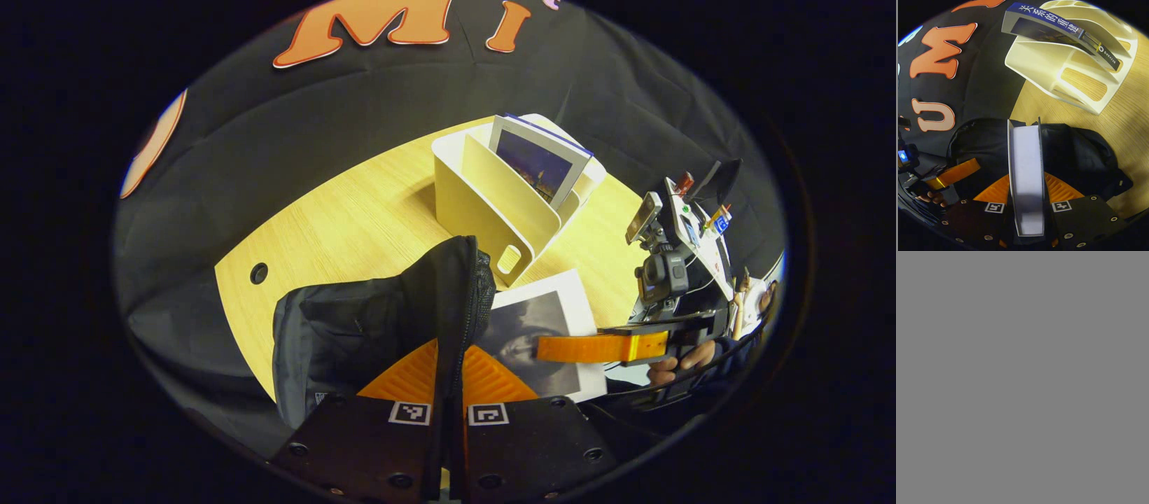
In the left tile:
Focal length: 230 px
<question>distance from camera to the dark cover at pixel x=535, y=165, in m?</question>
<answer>0.31 meters.</answer>
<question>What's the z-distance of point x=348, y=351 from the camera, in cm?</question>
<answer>28 centimeters.</answer>
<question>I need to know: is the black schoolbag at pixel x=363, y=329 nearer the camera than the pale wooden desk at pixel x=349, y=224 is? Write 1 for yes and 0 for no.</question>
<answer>1</answer>
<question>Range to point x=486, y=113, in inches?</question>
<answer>25 inches.</answer>
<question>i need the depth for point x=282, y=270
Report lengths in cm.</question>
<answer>40 centimeters.</answer>
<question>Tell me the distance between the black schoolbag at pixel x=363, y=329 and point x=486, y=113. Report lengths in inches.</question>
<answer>32 inches.</answer>
